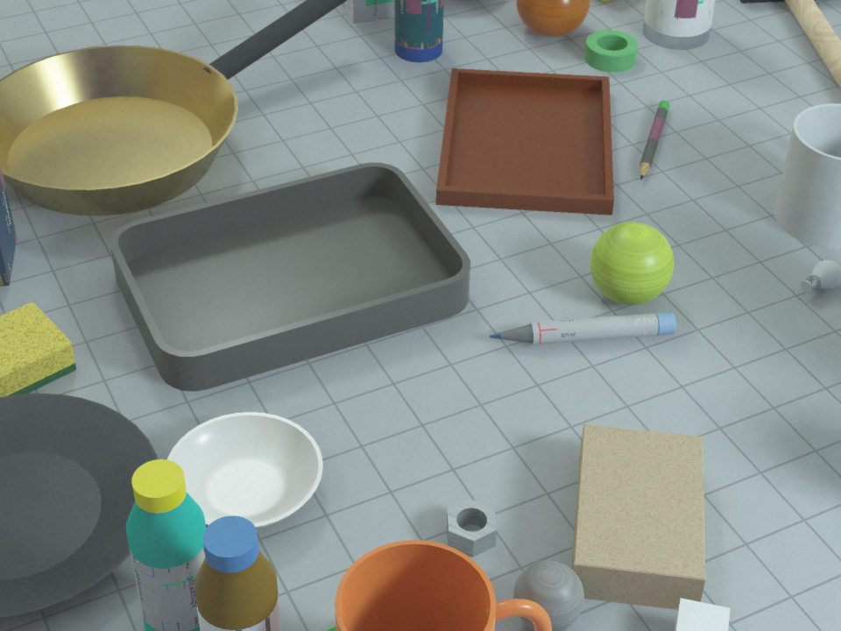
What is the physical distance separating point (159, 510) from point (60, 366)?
287mm

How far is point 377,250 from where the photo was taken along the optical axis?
3.840 ft

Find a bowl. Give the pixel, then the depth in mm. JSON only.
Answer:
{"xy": [249, 467], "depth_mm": 979}

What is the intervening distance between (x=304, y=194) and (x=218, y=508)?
0.344 meters

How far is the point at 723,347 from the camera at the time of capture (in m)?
1.087

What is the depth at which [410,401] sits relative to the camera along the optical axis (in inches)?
40.82

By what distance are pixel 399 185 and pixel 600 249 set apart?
200 mm

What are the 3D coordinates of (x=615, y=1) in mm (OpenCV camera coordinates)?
(213, -343, 1513)

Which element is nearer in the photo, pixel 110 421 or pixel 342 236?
pixel 110 421

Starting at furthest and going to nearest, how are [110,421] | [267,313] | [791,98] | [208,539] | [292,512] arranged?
1. [791,98]
2. [267,313]
3. [110,421]
4. [292,512]
5. [208,539]

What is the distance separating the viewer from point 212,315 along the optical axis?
3.624ft

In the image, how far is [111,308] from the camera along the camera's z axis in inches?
43.84

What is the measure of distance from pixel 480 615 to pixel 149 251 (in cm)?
49.9

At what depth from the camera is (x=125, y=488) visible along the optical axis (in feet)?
3.127

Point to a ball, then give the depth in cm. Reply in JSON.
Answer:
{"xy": [632, 263], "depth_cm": 107.9}

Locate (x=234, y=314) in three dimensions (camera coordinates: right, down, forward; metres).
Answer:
(-0.149, -0.001, 1.106)

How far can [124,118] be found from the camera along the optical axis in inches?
51.87

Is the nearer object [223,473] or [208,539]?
[208,539]

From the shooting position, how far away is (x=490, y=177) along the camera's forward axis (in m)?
1.253
